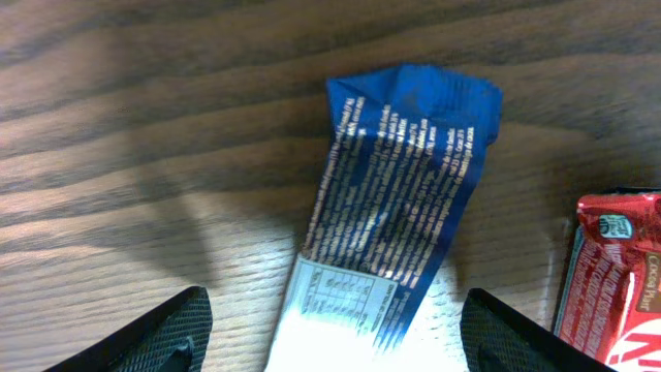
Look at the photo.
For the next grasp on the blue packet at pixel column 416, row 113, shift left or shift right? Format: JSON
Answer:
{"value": "right"}
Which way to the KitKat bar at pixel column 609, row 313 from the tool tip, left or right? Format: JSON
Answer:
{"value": "right"}
